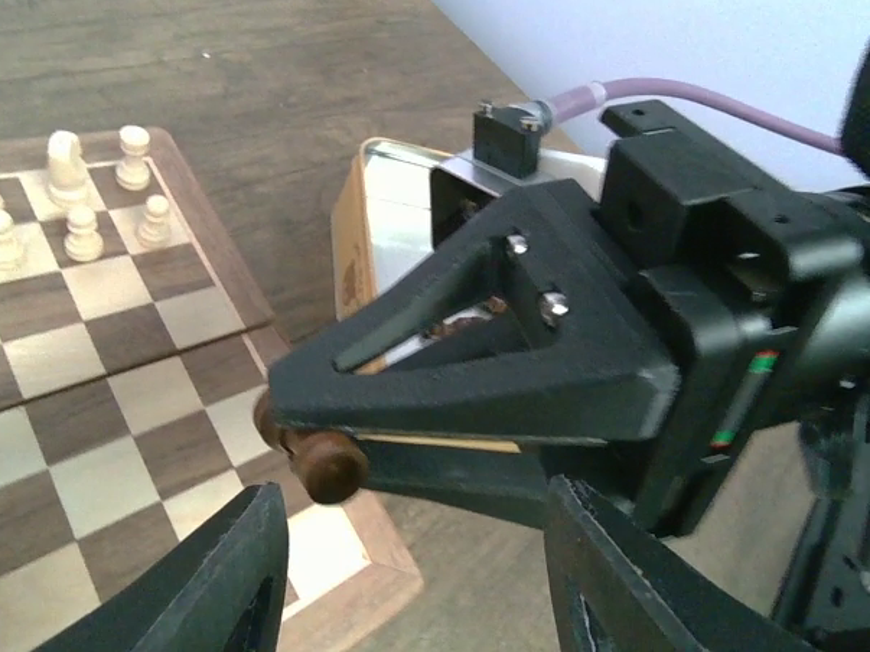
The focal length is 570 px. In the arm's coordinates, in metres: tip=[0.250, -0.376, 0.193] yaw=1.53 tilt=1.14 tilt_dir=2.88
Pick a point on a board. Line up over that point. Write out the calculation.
Board: pixel (80, 479)
Going straight down, the gripper lands at: (244, 639)
Offset right in the image ≈ -0.071 m
Offset up in the image ≈ 0.050 m
Image right, in the arm's axes = (cos(yaw), sin(yaw)) = (cos(1.53), sin(1.53)) = (0.041, 0.999)
Image up, in the arm's axes = (-sin(yaw), cos(yaw)) = (-0.999, 0.041)
Move = offset right × image right + offset up × image up = -0.071 × (0.041, 0.999) + 0.050 × (-0.999, 0.041) = (-0.053, -0.069) m
New position = tip + move = (0.250, -0.376) + (-0.053, -0.069) = (0.197, -0.445) m
Distance to move = √((-0.053)² + (-0.069)²) = 0.087 m
Already lined up (within 0.02 m)? 0.087 ≥ 0.02, so no
